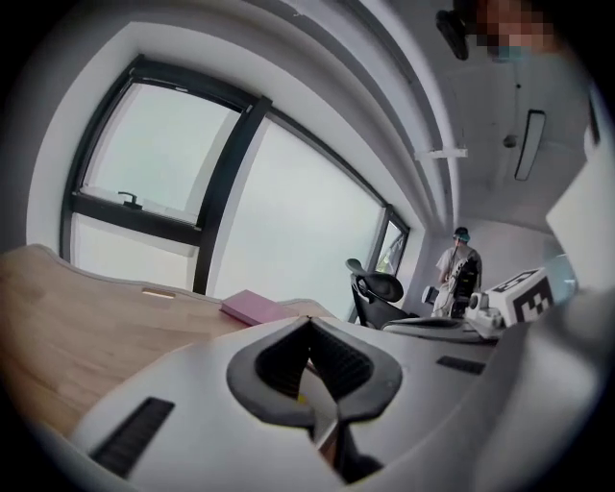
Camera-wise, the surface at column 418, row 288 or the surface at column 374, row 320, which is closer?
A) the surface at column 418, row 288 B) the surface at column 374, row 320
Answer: B) the surface at column 374, row 320
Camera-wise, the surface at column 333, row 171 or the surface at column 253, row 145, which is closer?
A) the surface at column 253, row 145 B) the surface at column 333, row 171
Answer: A) the surface at column 253, row 145
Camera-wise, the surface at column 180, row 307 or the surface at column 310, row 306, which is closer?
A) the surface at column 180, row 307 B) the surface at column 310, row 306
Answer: A) the surface at column 180, row 307
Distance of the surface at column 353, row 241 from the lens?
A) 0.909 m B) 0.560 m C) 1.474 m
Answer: C) 1.474 m
